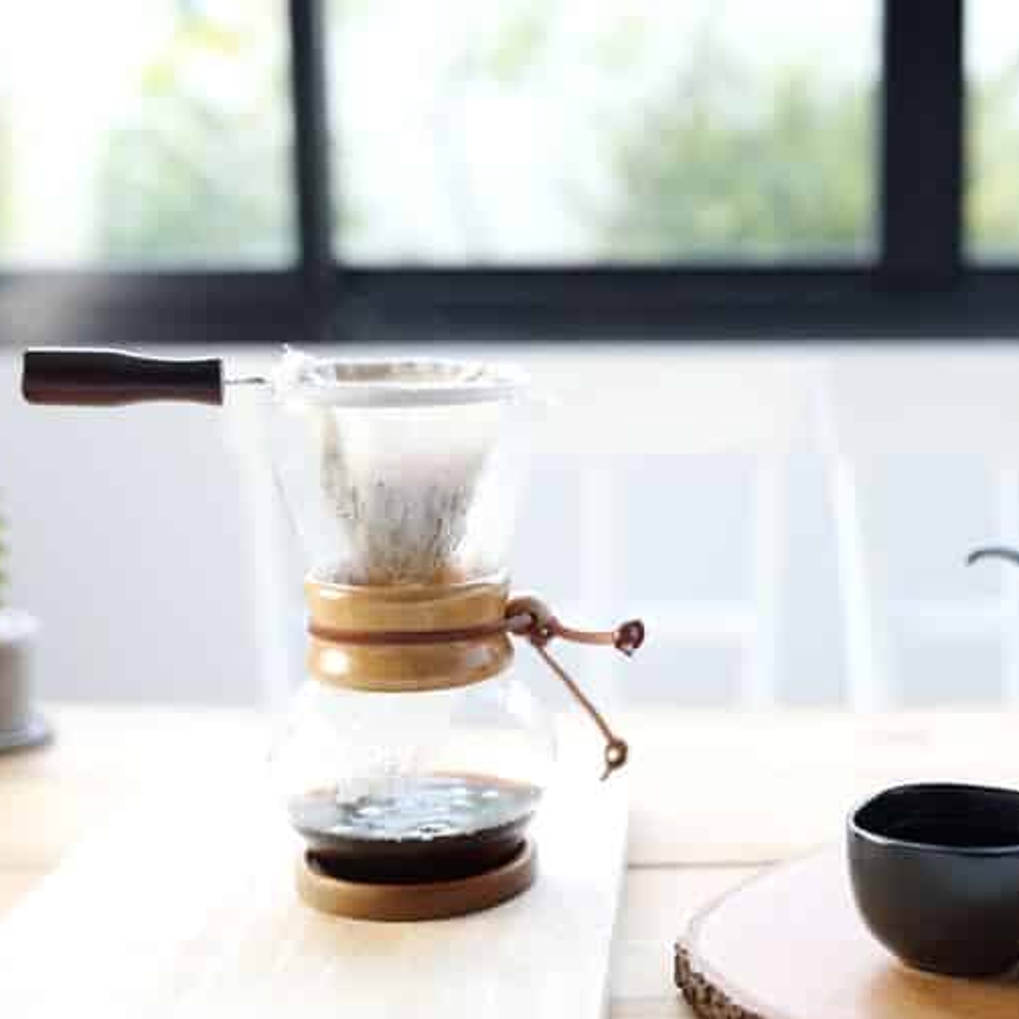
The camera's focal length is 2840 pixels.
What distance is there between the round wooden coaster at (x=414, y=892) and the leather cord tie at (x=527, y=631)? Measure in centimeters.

12 cm.

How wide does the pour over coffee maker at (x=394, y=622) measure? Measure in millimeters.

129 mm.

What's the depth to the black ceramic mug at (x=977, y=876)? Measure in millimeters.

1004 mm.

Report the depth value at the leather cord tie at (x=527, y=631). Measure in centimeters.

114 cm.

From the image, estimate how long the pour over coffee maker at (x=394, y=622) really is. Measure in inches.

9 in.

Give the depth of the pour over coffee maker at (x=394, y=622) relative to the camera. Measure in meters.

1.10 m.

